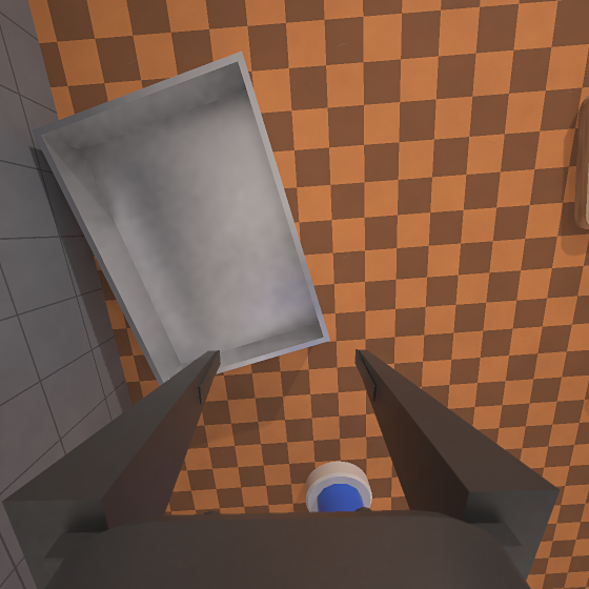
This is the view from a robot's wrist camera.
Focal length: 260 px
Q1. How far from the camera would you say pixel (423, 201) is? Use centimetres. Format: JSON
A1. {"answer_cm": 28.0}

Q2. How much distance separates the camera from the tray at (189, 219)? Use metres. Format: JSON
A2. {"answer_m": 0.280}

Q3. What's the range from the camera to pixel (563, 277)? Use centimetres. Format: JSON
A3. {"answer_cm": 30.2}

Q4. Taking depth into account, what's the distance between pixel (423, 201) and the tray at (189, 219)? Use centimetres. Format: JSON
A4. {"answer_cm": 24.9}

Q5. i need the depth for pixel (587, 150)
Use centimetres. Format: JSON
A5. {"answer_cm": 26.1}

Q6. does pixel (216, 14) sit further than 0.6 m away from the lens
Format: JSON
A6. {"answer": false}

